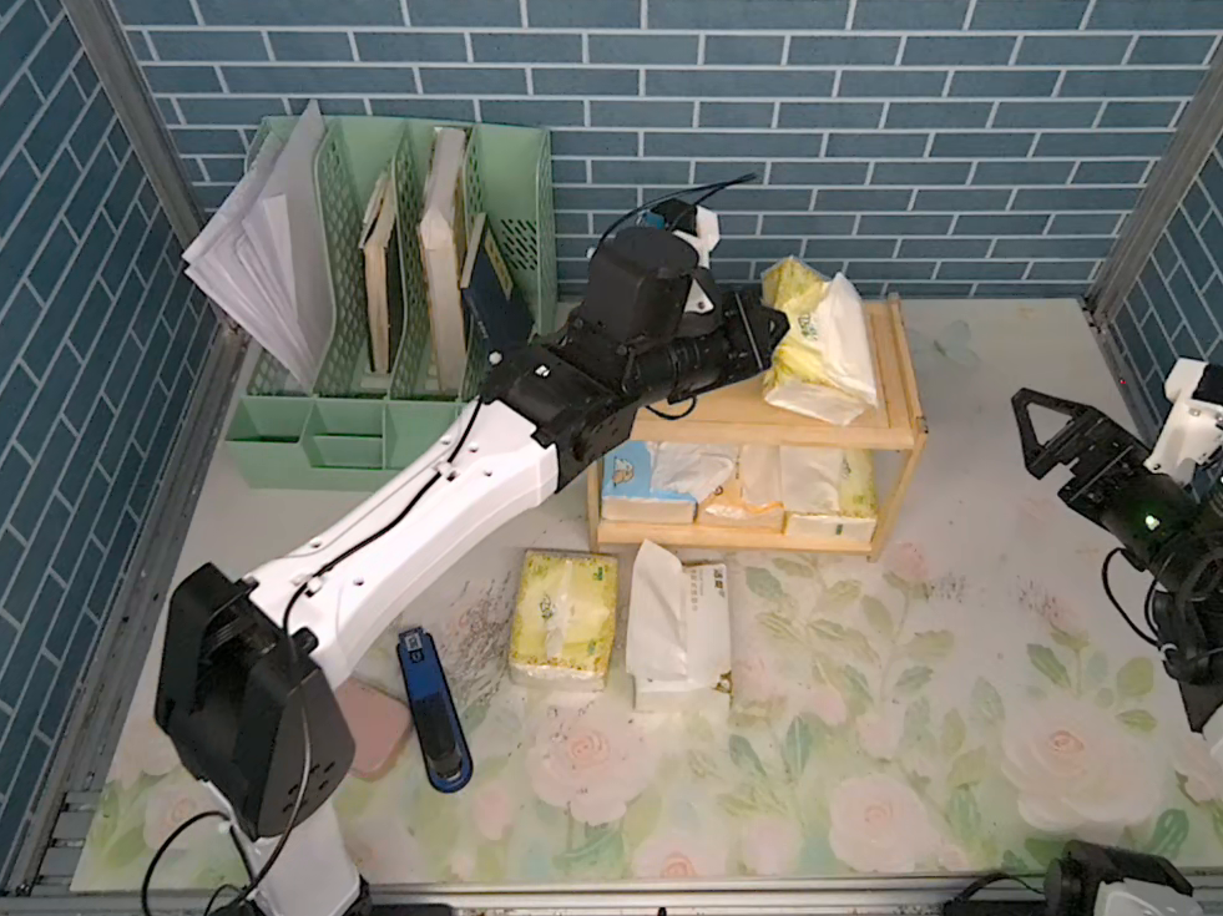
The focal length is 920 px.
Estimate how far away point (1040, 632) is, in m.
0.949
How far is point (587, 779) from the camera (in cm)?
84.7
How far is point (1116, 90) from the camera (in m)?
1.036
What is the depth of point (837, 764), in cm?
86.0
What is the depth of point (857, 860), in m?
0.808
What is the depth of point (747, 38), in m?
0.979
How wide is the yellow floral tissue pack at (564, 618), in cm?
11.2
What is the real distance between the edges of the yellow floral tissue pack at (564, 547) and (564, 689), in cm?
14.1
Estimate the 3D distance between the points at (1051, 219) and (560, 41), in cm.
66.4
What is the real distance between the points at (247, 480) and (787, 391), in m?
0.647
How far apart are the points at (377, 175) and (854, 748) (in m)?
0.804
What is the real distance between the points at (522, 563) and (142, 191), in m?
0.630
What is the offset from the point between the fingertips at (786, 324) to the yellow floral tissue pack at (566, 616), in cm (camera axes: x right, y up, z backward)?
-19.3, -27.9, -15.0
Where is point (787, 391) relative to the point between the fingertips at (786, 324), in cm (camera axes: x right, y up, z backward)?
-0.2, -5.6, 2.1
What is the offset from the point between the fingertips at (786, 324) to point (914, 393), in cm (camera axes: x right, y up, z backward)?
13.4, -5.8, -9.2
